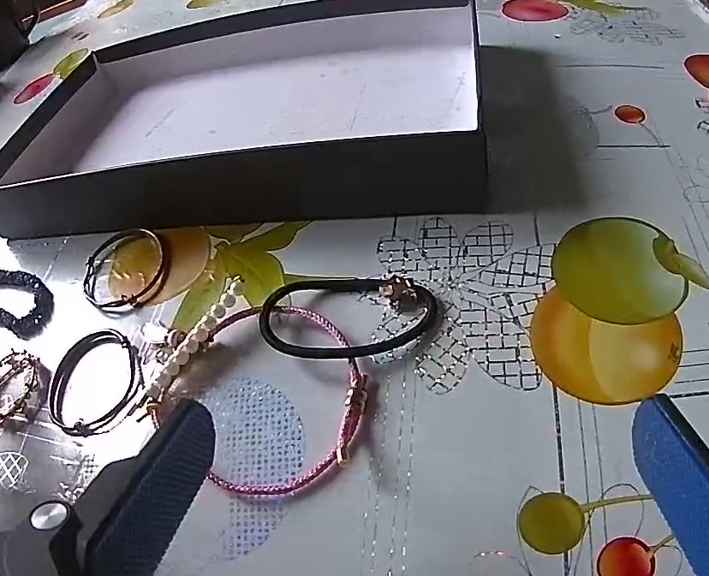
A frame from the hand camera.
What is the distance between the camera and the shallow black cardboard box at (254, 196)? In m, please. Number only. 0.227
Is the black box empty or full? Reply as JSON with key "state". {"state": "empty"}
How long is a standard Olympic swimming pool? A standard Olympic swimming pool is 50 metres long.
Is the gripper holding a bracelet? No, it isn't.
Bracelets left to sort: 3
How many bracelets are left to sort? 3 bracelets
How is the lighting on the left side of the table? Bright light causes a strong glare on the left side of the table.
